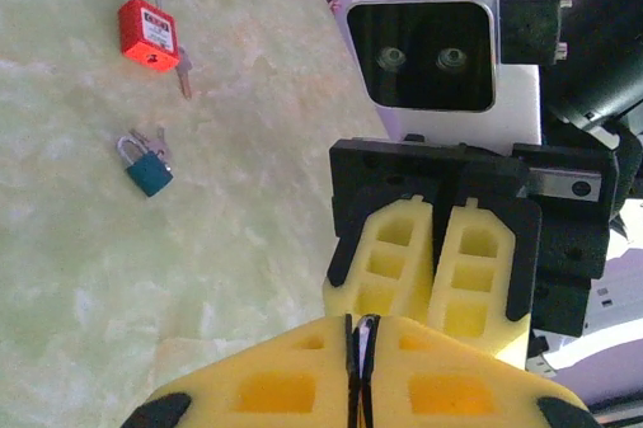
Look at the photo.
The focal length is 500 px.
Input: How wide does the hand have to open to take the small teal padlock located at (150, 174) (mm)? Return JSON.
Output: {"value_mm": 22}
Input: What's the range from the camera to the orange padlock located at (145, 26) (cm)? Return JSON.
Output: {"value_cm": 37.4}
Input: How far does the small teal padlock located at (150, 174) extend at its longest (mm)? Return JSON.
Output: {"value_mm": 43}
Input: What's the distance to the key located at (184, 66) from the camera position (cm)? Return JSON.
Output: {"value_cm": 42.8}
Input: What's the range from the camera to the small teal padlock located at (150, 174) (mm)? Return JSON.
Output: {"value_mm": 331}
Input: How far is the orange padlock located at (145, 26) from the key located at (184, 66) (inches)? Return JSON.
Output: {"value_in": 2.3}
